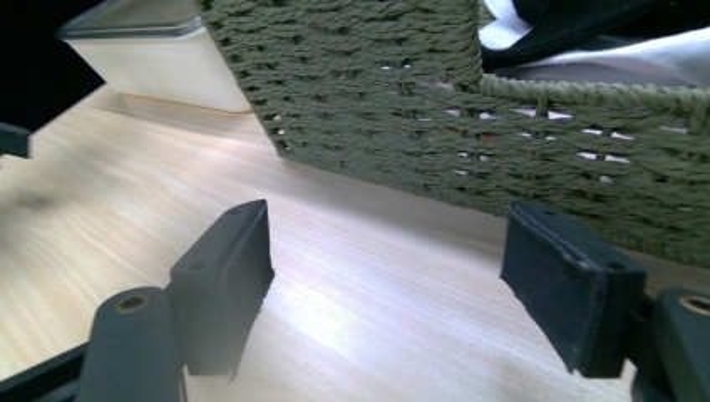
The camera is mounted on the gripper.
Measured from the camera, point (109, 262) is 0.24 meters away.
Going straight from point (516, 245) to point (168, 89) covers 0.37 meters.
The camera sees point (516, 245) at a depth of 0.09 meters.
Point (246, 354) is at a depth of 0.17 meters.
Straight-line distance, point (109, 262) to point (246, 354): 0.14 meters.
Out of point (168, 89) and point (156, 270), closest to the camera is point (156, 270).
